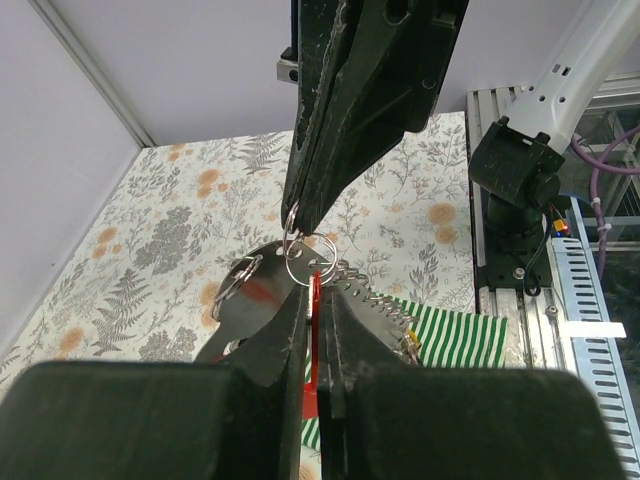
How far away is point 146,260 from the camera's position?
2.174ft

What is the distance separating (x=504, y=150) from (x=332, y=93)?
1.102 ft

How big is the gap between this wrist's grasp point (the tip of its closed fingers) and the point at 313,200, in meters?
0.037

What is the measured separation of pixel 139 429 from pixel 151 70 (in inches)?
35.91

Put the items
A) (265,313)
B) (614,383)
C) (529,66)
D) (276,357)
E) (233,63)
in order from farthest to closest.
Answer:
(233,63) > (529,66) > (614,383) > (265,313) > (276,357)

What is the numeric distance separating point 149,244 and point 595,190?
0.692 meters

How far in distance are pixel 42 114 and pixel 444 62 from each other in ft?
2.641

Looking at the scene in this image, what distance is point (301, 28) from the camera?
0.134 metres

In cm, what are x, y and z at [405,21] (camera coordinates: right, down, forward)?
(2.7, -7.3, 12.6)

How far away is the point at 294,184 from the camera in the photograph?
13.6 centimetres

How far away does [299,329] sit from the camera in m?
0.097

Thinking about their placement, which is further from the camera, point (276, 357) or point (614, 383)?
point (614, 383)

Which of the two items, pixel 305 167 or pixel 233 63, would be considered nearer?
pixel 305 167

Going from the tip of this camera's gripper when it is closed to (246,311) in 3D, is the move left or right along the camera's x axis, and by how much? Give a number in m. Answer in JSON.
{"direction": "left", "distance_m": 0.027}

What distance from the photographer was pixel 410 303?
1.540 feet

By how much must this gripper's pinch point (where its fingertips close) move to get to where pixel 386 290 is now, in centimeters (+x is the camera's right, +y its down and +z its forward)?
(8.7, 4.0, 35.7)

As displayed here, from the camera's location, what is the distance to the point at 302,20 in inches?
5.25

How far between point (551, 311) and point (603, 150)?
26.8 centimetres

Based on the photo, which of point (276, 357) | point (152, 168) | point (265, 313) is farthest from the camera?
point (152, 168)

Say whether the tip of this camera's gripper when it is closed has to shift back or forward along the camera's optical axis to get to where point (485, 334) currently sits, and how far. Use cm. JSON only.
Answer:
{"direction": "forward", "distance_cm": 27.3}

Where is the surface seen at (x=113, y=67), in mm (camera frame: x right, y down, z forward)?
(-435, -369, 800)

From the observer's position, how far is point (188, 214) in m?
0.710

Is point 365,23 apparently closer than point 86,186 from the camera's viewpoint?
Yes

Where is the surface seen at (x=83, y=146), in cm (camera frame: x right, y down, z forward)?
(-48.9, -20.2, 78.8)

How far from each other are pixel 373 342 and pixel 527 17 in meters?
0.707

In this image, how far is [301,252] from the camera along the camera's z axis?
163 millimetres

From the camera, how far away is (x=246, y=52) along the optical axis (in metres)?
0.726
